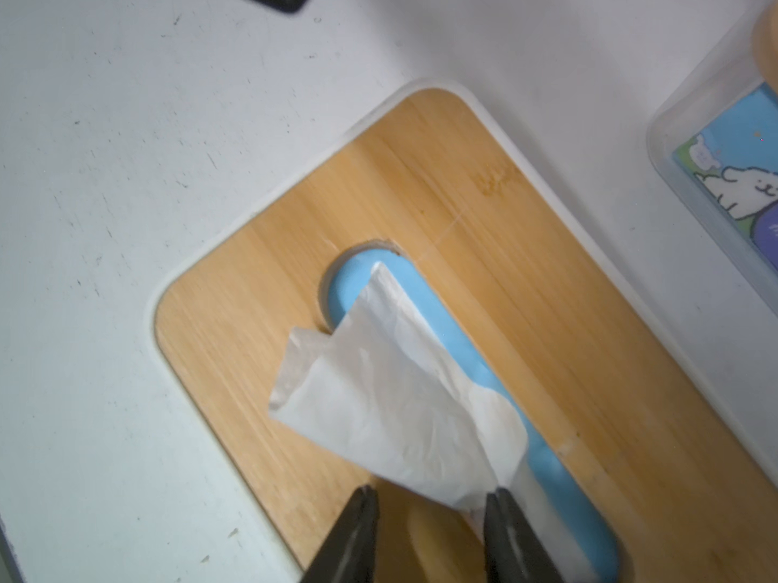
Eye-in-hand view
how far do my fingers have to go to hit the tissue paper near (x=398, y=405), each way left 0.7 centimeters, up 2.6 centimeters, forward 0.7 centimeters
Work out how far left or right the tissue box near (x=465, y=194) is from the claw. right 1.1 centimeters
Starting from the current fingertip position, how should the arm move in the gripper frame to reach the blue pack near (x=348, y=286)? left 2.4 centimeters, up 4.3 centimeters, forward 3.7 centimeters
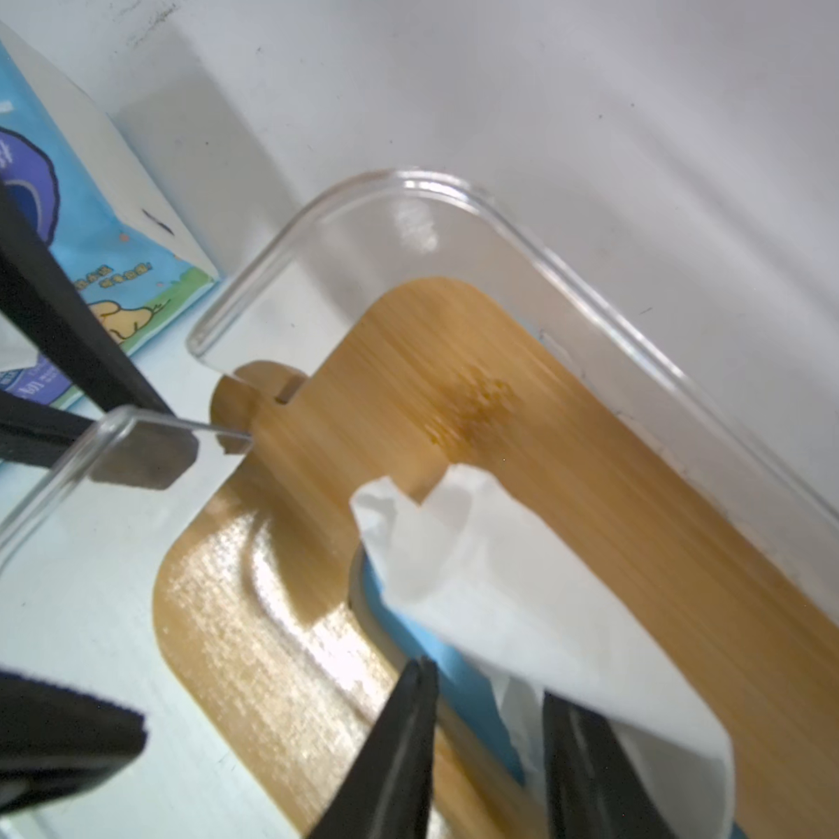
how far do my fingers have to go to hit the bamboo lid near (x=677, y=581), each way right 4.0 centimeters, up 1.7 centimeters, forward 1.0 centimeters
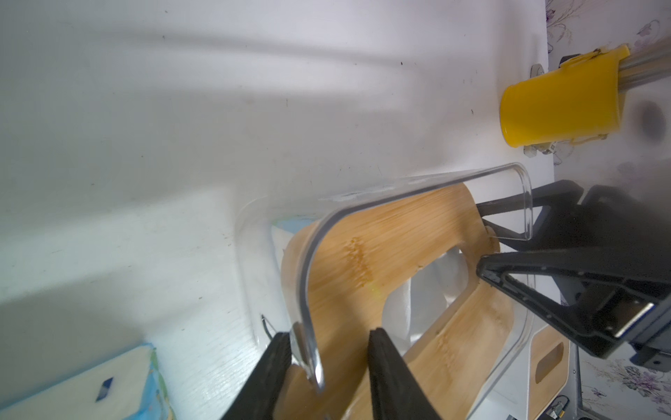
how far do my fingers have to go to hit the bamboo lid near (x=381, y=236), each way right 2.4 centimeters, up 2.5 centimeters, forward 3.3 centimeters
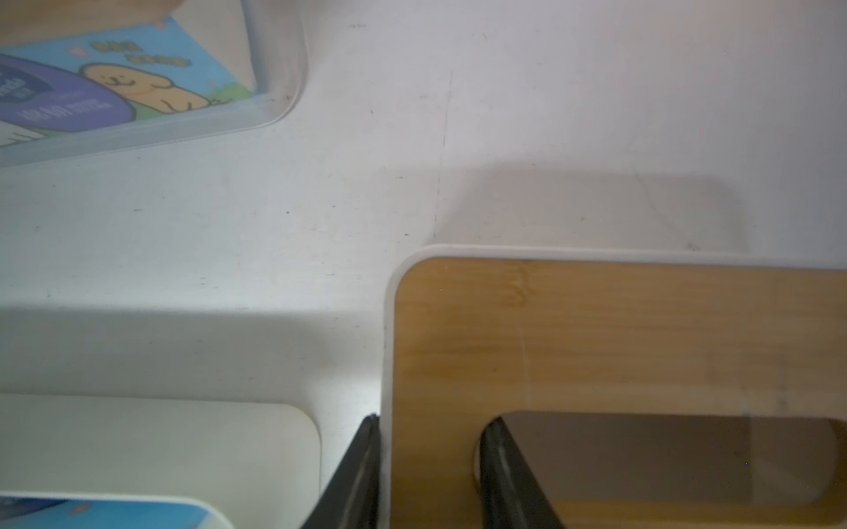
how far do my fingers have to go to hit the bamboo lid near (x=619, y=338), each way right 5.2 centimeters, up 3.5 centimeters, forward 0.1 centimeters
